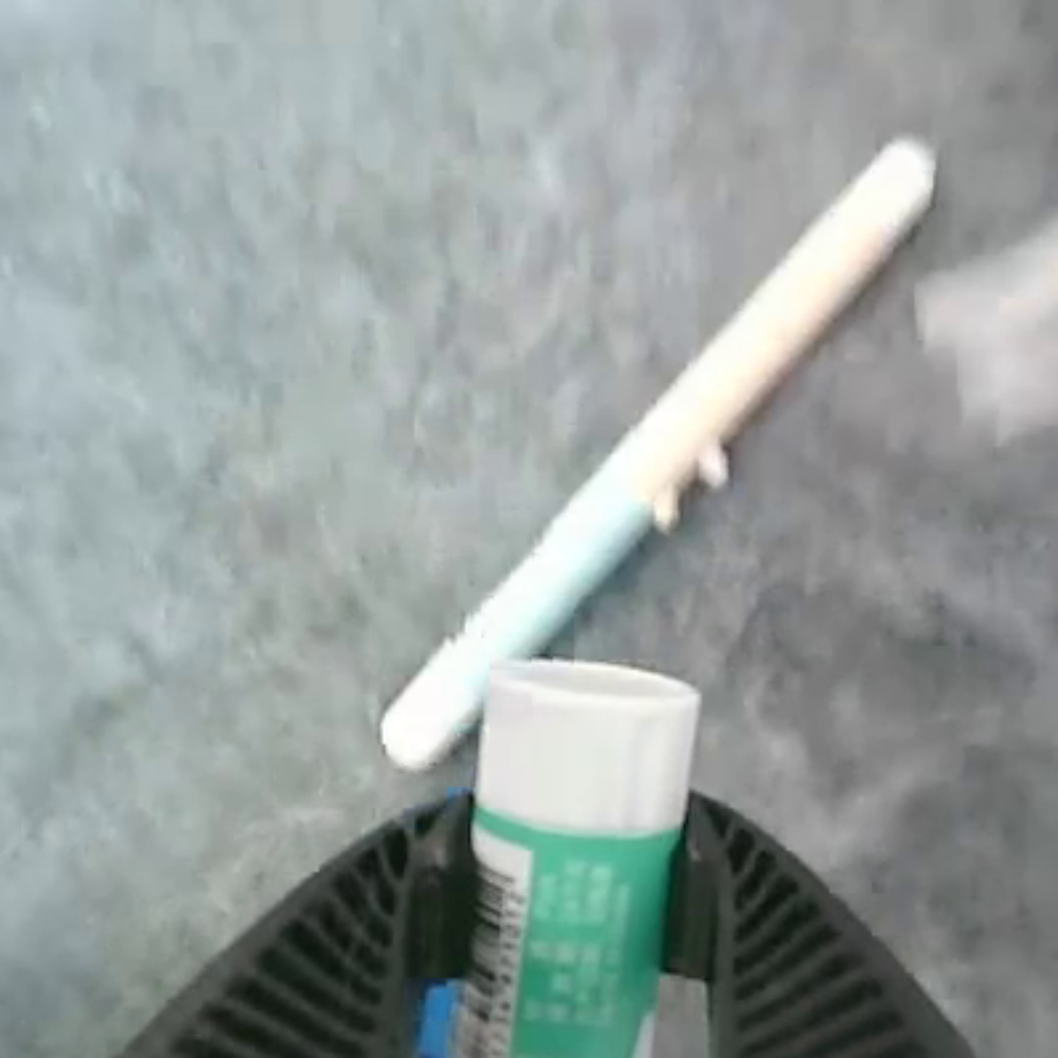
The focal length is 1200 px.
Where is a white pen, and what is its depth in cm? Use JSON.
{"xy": [673, 439], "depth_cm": 22.4}
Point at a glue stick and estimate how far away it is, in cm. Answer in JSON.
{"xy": [559, 929], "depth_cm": 11.6}
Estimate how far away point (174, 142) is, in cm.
24.8
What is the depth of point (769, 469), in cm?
23.2
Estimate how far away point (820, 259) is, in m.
0.230
